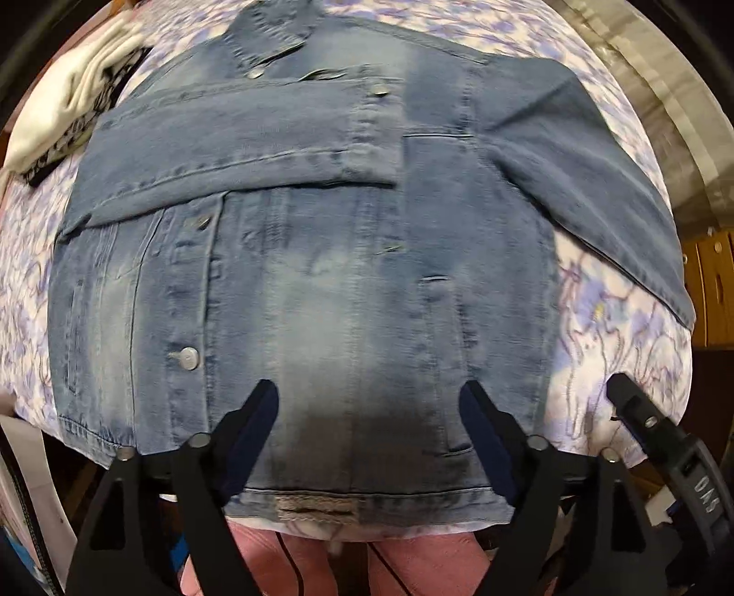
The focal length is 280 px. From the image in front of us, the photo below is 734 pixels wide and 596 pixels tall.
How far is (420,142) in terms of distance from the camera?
22.5 cm

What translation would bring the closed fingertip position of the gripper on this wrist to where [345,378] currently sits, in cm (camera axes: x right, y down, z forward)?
(-1.5, 1.4, 7.0)

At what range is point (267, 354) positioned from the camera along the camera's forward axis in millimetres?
198

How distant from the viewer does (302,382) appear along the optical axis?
19.8cm

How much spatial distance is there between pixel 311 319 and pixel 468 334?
4.72 inches

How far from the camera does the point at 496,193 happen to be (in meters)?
0.224

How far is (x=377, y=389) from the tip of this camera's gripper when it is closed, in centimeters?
7.5

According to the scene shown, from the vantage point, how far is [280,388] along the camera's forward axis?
19.6cm

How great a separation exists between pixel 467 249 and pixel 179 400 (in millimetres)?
269

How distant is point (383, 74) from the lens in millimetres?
234

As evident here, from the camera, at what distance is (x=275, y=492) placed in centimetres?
18.5

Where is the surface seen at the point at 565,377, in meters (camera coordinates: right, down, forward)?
(0.187, 0.063, 0.213)

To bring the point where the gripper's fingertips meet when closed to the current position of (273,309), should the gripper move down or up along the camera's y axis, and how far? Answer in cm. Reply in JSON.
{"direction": "up", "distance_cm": 3.5}

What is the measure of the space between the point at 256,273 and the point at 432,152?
18.5 centimetres

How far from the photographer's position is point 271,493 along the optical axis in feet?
0.606

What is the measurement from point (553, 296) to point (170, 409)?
0.351m

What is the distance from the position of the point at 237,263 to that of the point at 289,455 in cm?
15.3

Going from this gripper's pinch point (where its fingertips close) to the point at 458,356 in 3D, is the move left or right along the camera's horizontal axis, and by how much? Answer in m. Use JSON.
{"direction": "right", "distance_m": 0.072}

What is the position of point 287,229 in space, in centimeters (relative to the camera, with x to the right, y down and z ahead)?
(-6.1, -6.3, 20.9)

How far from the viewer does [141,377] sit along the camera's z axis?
18.8 cm

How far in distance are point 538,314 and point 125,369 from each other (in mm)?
378

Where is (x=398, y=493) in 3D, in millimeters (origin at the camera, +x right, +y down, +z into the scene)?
(26, 146, 190)
